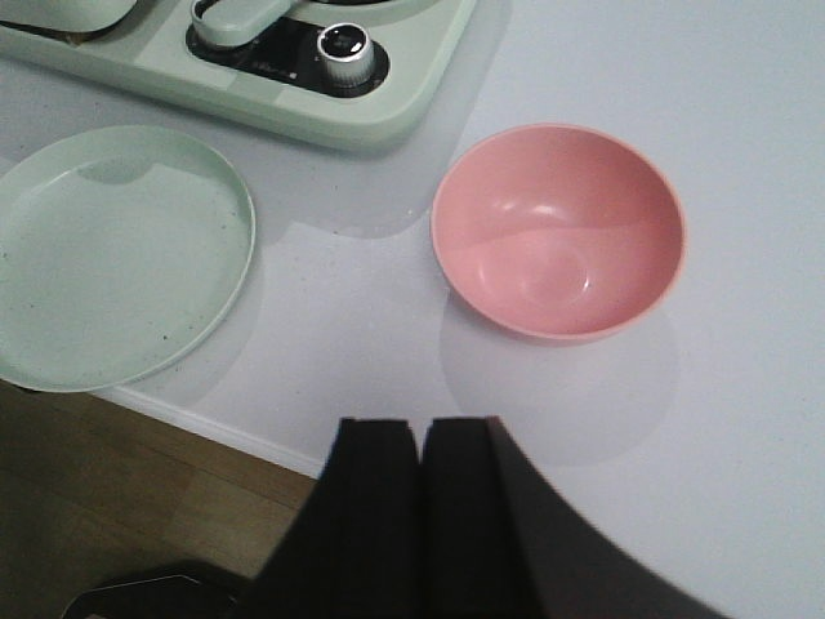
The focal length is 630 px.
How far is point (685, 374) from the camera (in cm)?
36.5
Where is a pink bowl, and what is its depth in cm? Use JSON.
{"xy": [560, 226], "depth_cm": 39.2}
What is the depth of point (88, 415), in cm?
116.3
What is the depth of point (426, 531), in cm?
8.6
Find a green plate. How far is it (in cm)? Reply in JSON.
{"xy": [126, 222], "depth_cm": 41.6}
